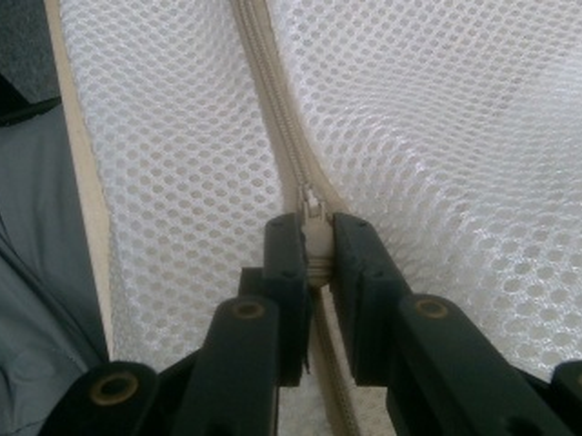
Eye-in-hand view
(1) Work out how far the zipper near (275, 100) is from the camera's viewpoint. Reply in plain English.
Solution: Somewhere near 10.7 cm.
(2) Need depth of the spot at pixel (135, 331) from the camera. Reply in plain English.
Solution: About 9.6 cm.
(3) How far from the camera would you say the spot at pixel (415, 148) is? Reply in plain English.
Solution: About 13.2 cm.
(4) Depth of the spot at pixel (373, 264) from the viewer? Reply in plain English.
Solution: 7.5 cm from the camera.
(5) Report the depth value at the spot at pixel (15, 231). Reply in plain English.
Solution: About 20.7 cm from the camera.
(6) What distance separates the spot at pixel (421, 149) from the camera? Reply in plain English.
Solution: Estimated at 13.2 cm.
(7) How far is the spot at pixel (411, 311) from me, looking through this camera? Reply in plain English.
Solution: 6.6 cm, roughly.
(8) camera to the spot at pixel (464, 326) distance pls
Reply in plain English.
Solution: Approximately 6.3 cm.
